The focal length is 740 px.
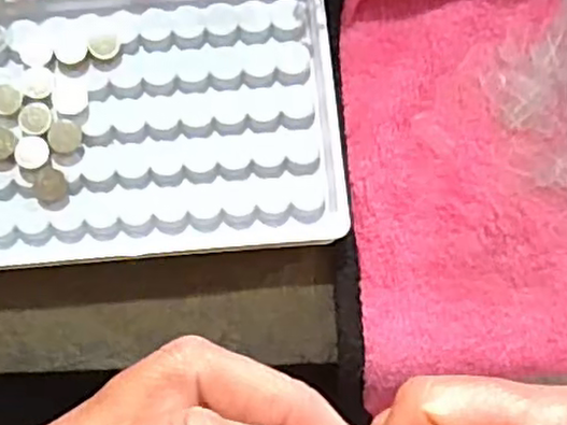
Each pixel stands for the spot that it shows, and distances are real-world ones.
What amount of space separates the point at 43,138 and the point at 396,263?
0.418 ft

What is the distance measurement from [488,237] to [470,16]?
80mm

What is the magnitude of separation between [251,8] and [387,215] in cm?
8.6

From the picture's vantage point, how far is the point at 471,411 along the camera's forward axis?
0.188 m

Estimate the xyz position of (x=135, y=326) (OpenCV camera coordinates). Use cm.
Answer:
(-5.2, 4.0, 25.3)

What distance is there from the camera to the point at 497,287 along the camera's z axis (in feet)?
0.871

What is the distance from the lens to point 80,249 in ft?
0.804

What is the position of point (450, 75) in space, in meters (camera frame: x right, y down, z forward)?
(0.058, -0.049, 0.277)

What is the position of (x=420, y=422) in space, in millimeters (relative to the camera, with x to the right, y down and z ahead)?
(33, 53, 191)

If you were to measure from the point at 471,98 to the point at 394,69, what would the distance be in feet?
0.096

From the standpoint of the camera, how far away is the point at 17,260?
0.240 m

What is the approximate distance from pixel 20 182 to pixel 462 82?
0.159m

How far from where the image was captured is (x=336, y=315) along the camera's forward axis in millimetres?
259

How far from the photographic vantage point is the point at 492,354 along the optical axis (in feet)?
0.856

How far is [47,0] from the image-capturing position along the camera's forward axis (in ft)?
0.824

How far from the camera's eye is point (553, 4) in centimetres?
28.4

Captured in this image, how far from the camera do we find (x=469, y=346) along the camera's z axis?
0.260 m
